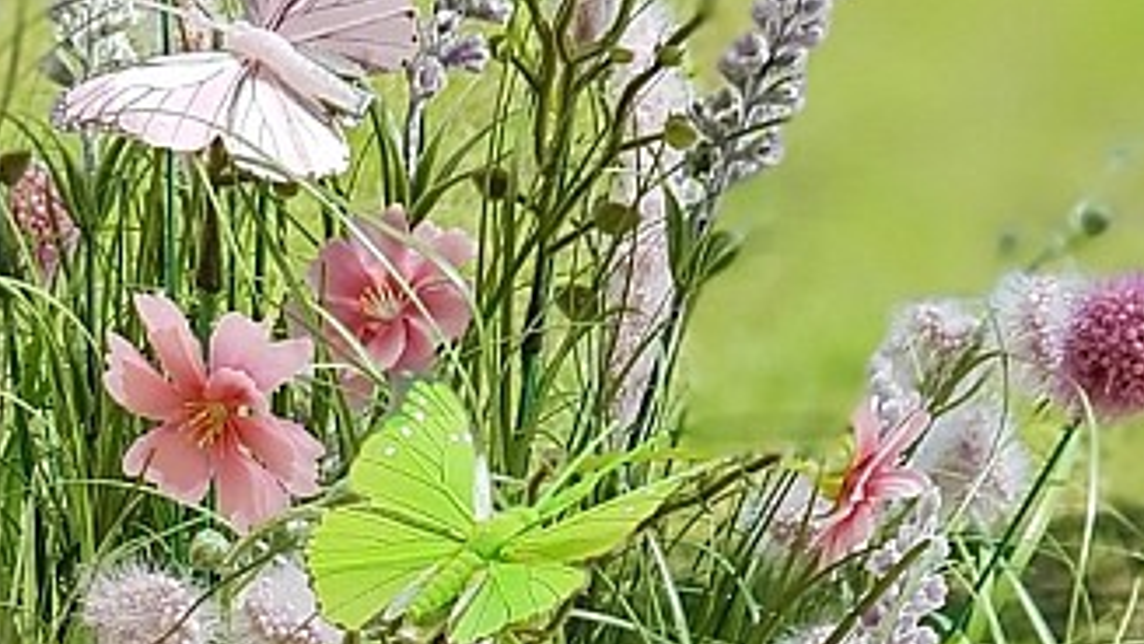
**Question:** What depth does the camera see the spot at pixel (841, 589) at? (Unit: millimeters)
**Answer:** 1245 mm

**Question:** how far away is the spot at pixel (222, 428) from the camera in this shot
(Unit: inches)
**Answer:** 44.5 in

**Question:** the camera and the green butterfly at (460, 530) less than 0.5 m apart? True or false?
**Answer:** False

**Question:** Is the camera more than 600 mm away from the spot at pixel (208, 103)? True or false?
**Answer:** True

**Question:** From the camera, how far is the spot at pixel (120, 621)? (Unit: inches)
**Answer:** 43.8 in

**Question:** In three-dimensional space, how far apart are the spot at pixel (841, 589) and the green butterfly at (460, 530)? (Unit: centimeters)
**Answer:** 19.4 cm

